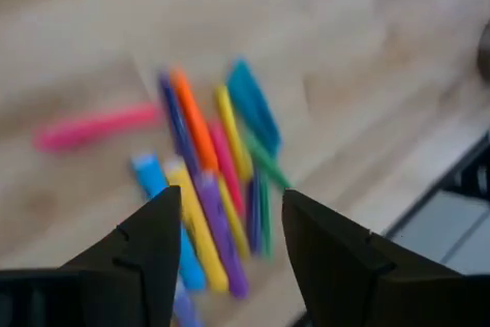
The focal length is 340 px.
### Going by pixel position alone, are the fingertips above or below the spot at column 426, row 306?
above

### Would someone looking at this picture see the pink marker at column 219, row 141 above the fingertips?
yes

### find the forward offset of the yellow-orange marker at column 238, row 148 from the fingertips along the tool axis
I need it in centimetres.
16.5 cm

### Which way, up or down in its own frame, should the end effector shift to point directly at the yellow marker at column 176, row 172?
down

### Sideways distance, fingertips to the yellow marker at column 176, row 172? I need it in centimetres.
left: 3.2 cm

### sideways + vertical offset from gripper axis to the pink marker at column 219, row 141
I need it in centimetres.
right: 0.1 cm; down: 3.4 cm

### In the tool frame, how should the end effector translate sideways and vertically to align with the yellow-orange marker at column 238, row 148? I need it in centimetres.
right: 1.6 cm; down: 4.3 cm

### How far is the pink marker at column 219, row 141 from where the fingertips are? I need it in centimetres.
16.1 cm

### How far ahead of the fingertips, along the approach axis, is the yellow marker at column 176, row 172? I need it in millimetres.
130 mm

